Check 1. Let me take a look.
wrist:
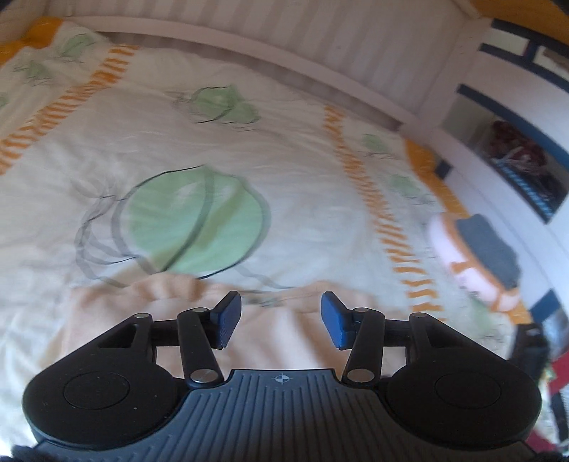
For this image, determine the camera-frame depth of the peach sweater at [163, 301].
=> Approximately 256 mm
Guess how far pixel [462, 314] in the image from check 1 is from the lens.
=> Approximately 447 mm
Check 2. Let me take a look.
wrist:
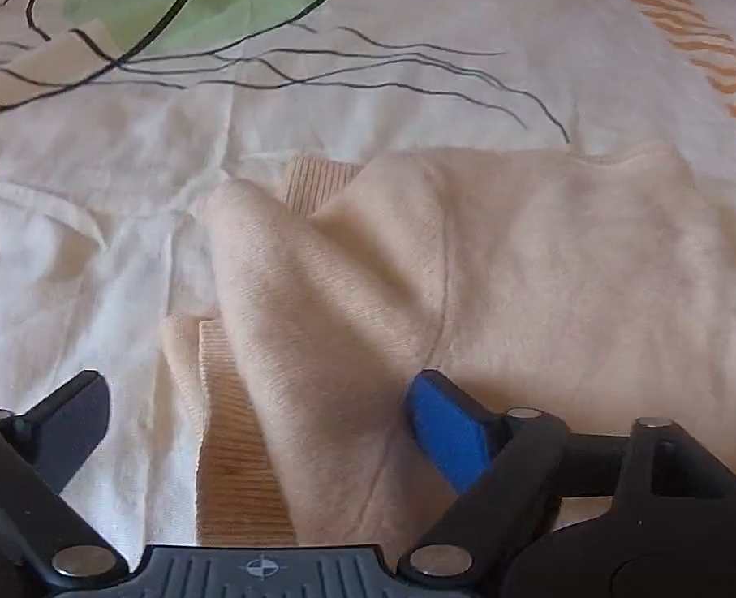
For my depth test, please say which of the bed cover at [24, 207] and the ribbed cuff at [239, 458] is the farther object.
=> The bed cover
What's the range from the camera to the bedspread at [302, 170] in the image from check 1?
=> Approximately 624 mm
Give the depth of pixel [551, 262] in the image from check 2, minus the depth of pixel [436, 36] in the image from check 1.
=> -683 mm
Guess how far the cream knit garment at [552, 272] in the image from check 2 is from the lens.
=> Approximately 185 mm
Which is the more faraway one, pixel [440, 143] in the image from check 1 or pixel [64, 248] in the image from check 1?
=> Pixel [440, 143] in the image from check 1
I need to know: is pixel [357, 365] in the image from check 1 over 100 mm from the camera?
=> No
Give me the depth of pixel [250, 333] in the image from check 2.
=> Approximately 144 mm
